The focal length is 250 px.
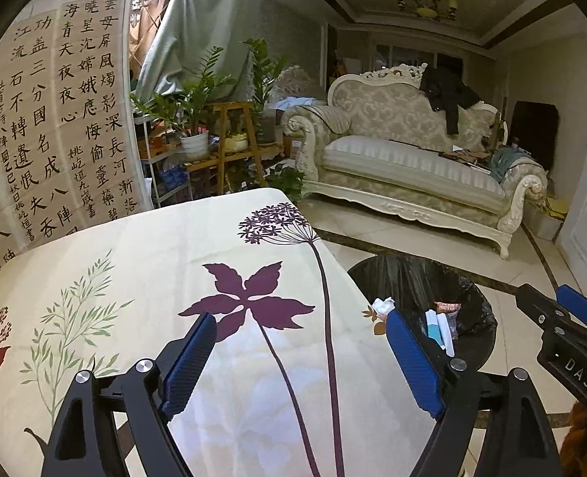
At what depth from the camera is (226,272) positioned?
286 mm

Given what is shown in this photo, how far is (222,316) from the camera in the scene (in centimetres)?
23.1

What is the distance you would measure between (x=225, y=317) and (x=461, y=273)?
1404mm

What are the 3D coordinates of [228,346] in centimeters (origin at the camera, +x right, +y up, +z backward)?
(-6.0, -9.7, -20.3)

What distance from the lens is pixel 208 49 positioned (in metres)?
0.997

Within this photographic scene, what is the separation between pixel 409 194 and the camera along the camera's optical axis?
1.429 meters

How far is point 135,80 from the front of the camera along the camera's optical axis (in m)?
0.868

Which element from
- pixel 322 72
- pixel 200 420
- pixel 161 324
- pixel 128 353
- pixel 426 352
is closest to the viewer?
pixel 426 352

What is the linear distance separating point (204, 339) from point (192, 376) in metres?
0.020

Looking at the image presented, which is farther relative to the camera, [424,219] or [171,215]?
[424,219]

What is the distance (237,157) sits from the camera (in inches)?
48.71

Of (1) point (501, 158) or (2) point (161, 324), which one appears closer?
(2) point (161, 324)

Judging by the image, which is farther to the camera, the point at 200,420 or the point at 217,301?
the point at 217,301

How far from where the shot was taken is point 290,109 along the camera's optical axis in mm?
1529

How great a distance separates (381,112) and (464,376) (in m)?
2.151

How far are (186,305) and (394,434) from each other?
0.234 metres

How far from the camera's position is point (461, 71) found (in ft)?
10.785

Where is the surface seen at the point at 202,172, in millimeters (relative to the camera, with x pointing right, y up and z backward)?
(-586, 433, -1473)

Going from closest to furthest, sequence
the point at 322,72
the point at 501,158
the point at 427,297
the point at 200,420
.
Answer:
the point at 200,420 → the point at 427,297 → the point at 501,158 → the point at 322,72

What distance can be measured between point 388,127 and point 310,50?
2978mm

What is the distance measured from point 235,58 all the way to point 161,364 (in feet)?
5.795

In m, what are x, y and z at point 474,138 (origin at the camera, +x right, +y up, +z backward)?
(1.461, 0.838, -1.475)

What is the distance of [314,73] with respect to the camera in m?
3.802
